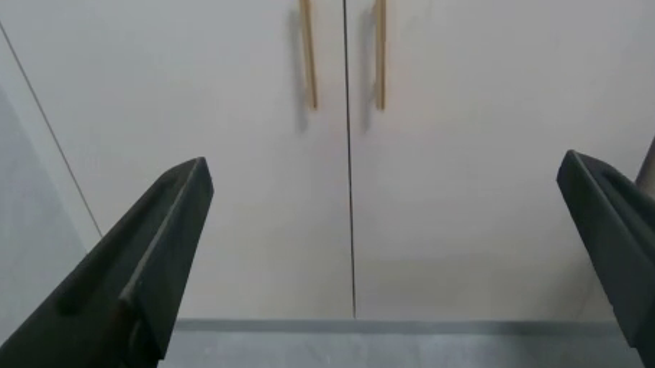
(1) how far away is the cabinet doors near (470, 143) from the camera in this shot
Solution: 642 millimeters.
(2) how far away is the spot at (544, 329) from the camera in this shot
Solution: 966 millimeters.
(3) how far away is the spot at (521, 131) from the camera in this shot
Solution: 625 millimeters.
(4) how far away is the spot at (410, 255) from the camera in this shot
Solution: 789 millimeters.
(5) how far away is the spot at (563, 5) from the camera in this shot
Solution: 519 millimeters.
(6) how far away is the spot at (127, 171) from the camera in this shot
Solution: 699 millimeters.
